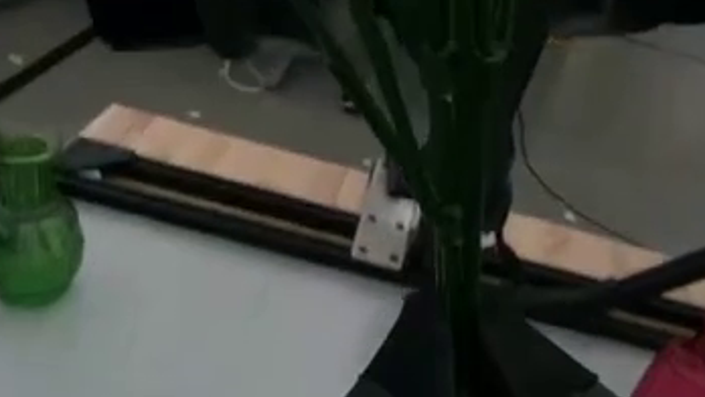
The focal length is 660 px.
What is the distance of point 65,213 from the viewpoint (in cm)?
49.9

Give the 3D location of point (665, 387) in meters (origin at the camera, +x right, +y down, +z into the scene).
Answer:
(0.246, 0.149, 0.492)

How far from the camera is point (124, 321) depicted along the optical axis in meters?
0.533

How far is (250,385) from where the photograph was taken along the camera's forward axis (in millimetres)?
504

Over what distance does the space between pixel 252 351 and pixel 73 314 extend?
0.141 metres

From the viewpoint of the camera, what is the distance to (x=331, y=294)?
60.2 centimetres

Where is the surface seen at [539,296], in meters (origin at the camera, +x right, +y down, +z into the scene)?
(0.184, 0.096, 0.628)

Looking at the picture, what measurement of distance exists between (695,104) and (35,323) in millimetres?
4037

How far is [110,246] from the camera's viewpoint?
60.1cm

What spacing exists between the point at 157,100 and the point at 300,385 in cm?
223.9

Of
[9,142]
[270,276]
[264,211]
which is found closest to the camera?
[9,142]

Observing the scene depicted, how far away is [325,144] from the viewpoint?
253.9 cm

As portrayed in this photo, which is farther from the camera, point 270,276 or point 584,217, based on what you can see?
point 584,217

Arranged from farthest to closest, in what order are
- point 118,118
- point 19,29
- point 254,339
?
1. point 19,29
2. point 118,118
3. point 254,339

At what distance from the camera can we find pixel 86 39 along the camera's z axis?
113.42 inches

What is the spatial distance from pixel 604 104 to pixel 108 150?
3.250 meters

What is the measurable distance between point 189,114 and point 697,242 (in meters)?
2.047

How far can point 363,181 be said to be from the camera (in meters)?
0.769

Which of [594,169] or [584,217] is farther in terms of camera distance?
[594,169]

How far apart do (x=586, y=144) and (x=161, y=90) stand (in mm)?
1892

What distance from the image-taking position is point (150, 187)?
0.665 metres

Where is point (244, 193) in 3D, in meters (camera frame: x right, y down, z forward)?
(-0.109, -0.005, 0.678)
